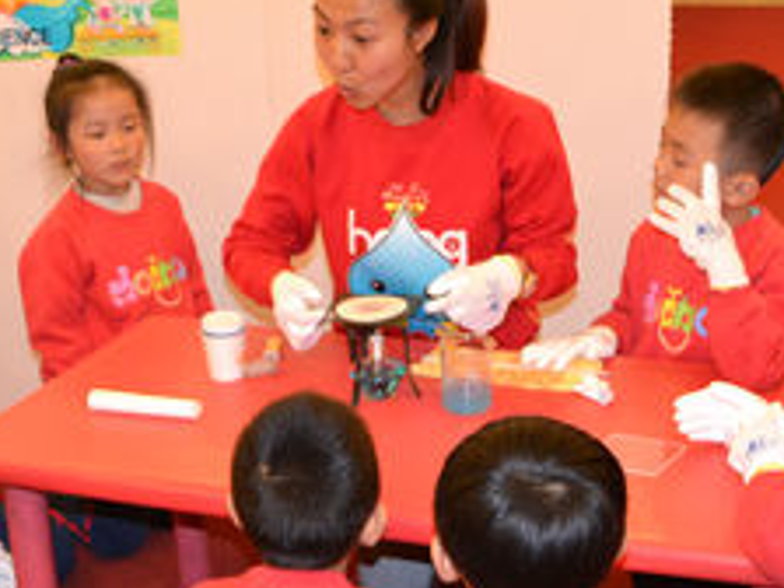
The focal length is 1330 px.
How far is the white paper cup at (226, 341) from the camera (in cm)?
237.3
